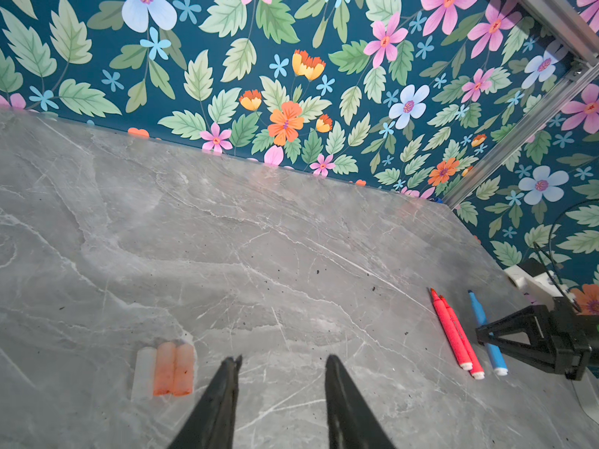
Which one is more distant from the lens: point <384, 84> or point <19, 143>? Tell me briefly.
Point <384, 84>, by depth.

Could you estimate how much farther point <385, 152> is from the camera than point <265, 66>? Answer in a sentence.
It's 20.5 cm farther away.

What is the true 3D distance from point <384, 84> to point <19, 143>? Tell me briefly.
Roughly 58.1 cm in a straight line.

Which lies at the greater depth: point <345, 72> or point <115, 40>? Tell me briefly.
Point <345, 72>, by depth.

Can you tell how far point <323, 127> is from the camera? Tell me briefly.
Estimated at 52.6 cm.

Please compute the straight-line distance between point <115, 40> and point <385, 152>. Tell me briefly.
Just about 54.9 cm.

